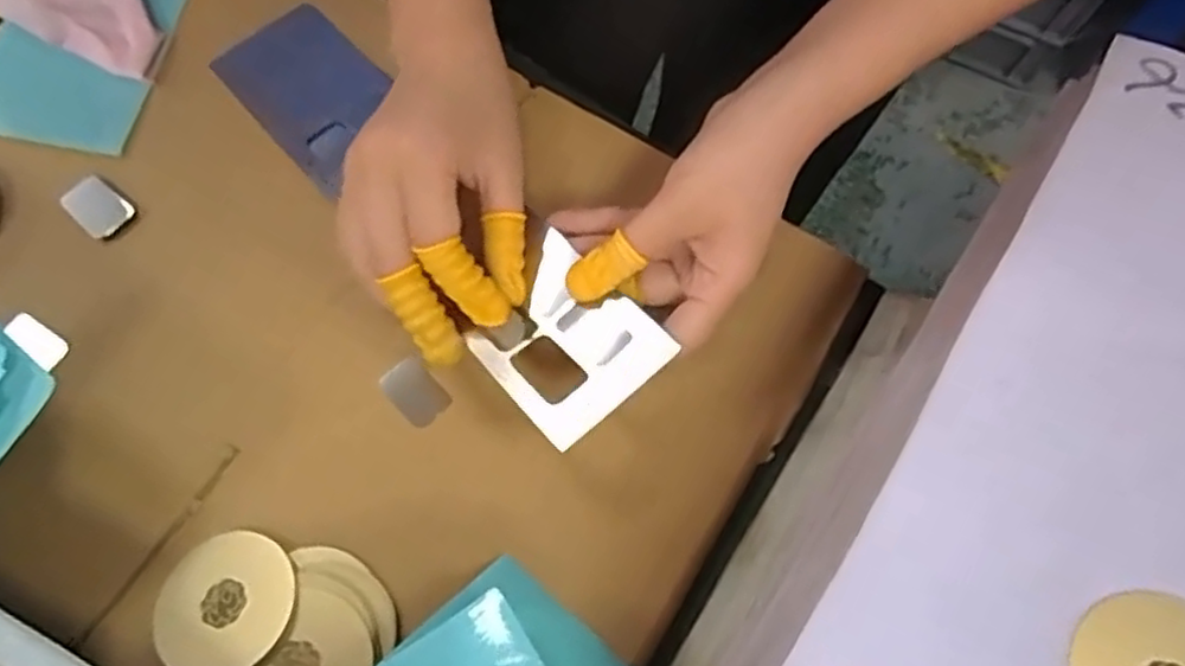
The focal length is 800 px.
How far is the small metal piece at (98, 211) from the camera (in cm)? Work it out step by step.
Endpoints: (74, 184), (120, 230)
Actual span: about 3.3 cm
Span in the image = sqrt((120 - 74)^2 + (230 - 184)^2) = 65 px
Depth = focal length * actual span / span in the image = 800 * 3.3 / 65 = 40.6 cm
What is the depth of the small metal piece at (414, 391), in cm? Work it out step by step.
Endpoints: (394, 365), (435, 419)
Actual span: about 3.2 cm
Span in the image = sqrt((435 - 394)^2 + (419 - 365)^2) = 68 px
Depth = focal length * actual span / span in the image = 800 * 3.2 / 68 = 37.6 cm
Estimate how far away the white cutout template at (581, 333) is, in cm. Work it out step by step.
Endpoints: (547, 230), (674, 358)
Actual span: about 8.0 cm
Span in the image = sqrt((674 - 547)^2 + (358 - 230)^2) = 180 px
Depth = focal length * actual span / span in the image = 800 * 8.0 / 180 = 35.6 cm
